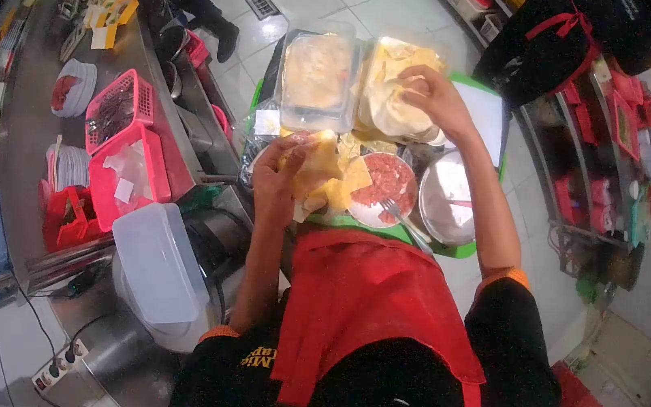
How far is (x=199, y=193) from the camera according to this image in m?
0.964

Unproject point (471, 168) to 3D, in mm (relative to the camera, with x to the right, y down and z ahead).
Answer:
(223, -55, 332)

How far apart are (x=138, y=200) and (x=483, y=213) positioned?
34.26 inches

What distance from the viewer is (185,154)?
617 millimetres

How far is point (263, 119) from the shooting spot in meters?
0.582

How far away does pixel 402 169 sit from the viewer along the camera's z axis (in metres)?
0.560

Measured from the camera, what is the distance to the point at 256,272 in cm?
34.7

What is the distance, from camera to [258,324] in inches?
14.22

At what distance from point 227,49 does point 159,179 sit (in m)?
1.316

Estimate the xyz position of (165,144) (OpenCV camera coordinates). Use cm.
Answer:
(-45.3, -17.1, 58.9)

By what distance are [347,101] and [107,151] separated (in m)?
0.713

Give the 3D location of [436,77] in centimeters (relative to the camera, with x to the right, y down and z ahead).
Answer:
(17.2, -19.9, 32.5)

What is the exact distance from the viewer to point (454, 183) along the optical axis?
588mm

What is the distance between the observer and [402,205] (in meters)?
0.576

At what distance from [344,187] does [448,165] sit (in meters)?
0.275

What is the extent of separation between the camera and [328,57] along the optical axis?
516 mm

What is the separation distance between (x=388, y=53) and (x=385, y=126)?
221 mm
